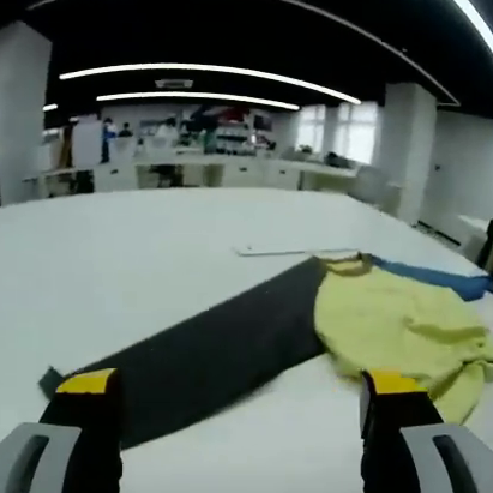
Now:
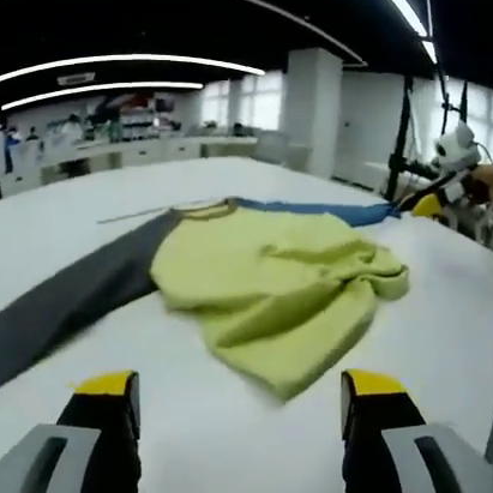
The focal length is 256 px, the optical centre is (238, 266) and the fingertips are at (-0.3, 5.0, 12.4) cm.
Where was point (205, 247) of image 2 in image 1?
[356, 310]
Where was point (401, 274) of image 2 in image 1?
out of view
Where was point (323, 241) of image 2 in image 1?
[450, 321]
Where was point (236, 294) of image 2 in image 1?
[387, 364]
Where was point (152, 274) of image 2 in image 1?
[317, 330]
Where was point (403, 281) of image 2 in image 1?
out of view
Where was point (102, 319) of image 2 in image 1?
[279, 376]
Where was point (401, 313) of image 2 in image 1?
out of view
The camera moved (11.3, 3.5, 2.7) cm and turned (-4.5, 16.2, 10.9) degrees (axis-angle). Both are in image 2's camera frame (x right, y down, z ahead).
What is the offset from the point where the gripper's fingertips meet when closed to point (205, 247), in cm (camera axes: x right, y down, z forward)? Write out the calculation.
In image 1: (356, 310)
Lens distortion: too large to triangulate
Estimated depth ≈ 31.9 cm
Right of the camera = (x - centre x) * depth / focal length = (205 - 238) * 31.9 / 256 = -4.1 cm
Down from the camera = (y - centre y) * depth / focal length = (247 - 266) * 31.9 / 256 = -2.4 cm
From the fingertips = (right, down, depth) - fingertips = (-4.1, -2.4, 31.9) - (-0.3, 5.0, 12.4) = (-3.8, -7.4, 19.5) cm
Would closing now pinch that exact spot? no
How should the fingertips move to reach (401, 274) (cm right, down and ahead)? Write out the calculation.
In image 1: out of view, so can't triangulate
Estimated depth ≈ 26.2 cm
Right of the camera ≈ 19.5 cm
Down from the camera ≈ 0.9 cm
From the fingertips = (right, down, depth) - fingertips = (19.5, 0.9, 26.2) - (-0.3, 5.0, 12.4) = (19.8, -4.1, 13.8) cm
Would closing now pinch that exact spot? no
